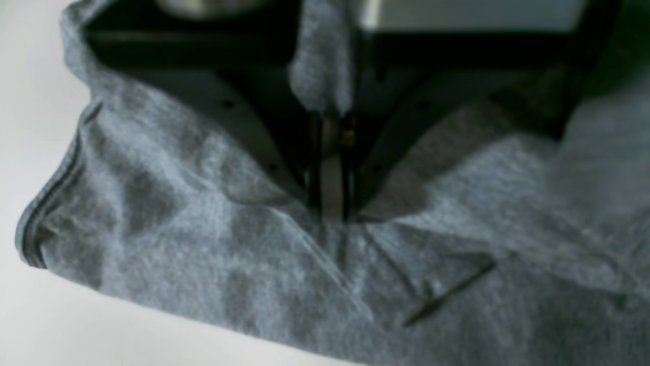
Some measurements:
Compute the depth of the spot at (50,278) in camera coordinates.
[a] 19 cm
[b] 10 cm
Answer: a
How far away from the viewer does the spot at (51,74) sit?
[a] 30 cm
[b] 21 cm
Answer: b
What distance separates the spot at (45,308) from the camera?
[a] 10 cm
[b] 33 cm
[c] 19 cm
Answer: c
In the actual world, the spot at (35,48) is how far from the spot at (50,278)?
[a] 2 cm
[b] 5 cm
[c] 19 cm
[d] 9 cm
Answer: c
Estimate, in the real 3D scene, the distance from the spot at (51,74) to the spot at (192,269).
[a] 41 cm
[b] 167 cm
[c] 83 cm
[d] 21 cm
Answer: d
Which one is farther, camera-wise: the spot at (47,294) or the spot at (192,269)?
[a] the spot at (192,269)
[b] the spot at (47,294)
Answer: b
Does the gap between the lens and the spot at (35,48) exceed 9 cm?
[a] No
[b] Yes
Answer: b
